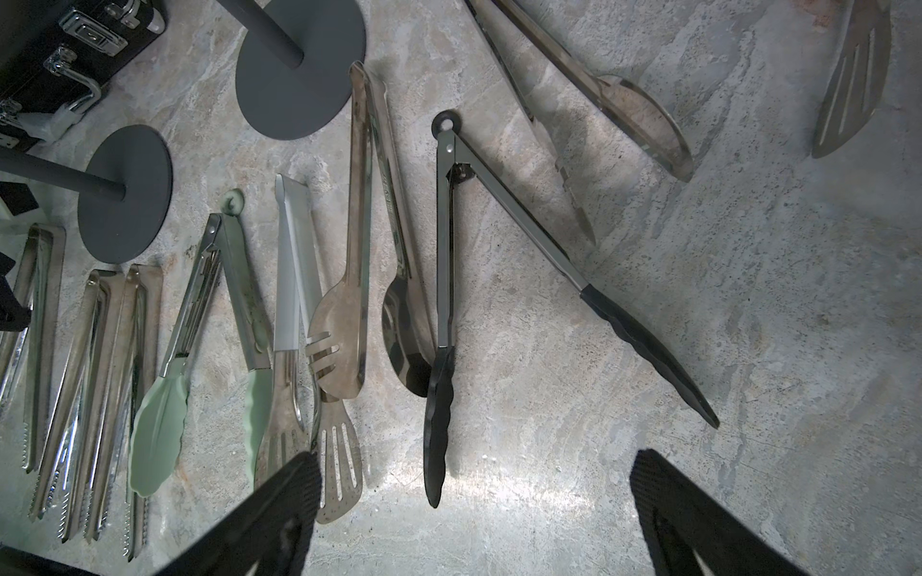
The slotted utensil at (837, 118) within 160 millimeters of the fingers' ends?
No

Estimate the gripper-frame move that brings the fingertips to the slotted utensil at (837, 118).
202 millimeters to the right, 85 millimeters up and 137 millimeters forward

